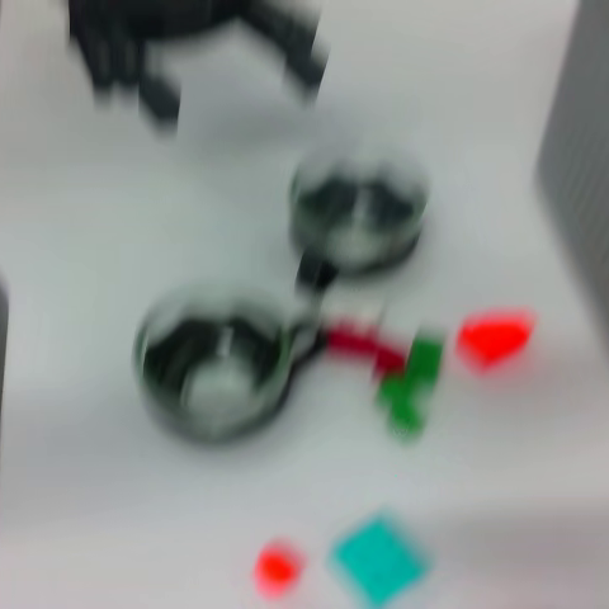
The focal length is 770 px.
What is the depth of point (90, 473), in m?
0.400
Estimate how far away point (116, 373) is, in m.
0.441
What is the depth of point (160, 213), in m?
0.528
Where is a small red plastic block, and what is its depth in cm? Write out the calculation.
Pixel: (490, 339)
Opposite edges: (458, 340), (528, 340)
Apparent span = 528 - 458 = 70 px
Real span ≈ 3.8 cm
Depth = focal length * real span / apparent span = 770 * 3.8 / 70 = 41.8 cm
